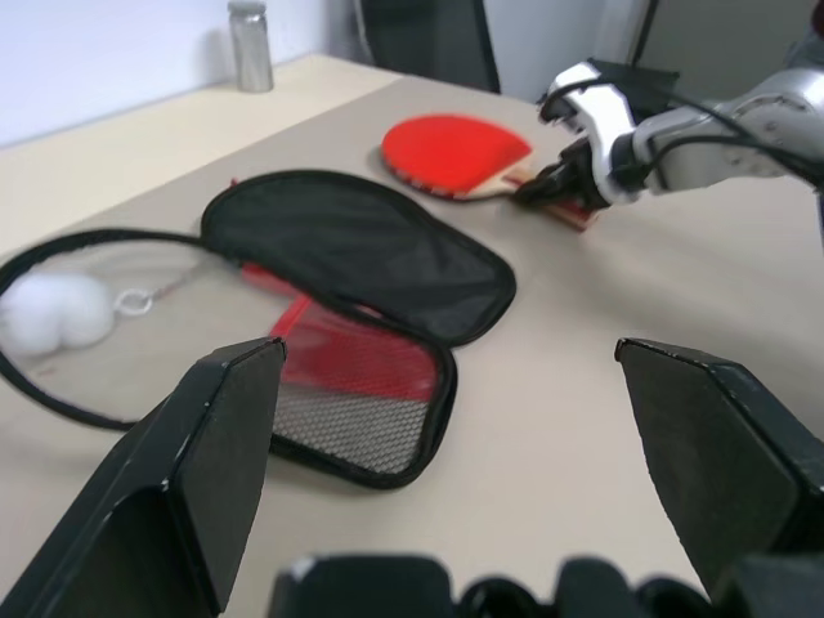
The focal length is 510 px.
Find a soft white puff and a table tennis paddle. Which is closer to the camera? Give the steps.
Soft white puff: at (53, 312), depth ~ 32.9 cm
Table tennis paddle: at (482, 151), depth ~ 60.9 cm
Depths: 32.9 < 60.9
Answer: soft white puff
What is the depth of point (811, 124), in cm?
29.7
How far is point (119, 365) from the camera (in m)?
0.322
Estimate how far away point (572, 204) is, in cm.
49.2
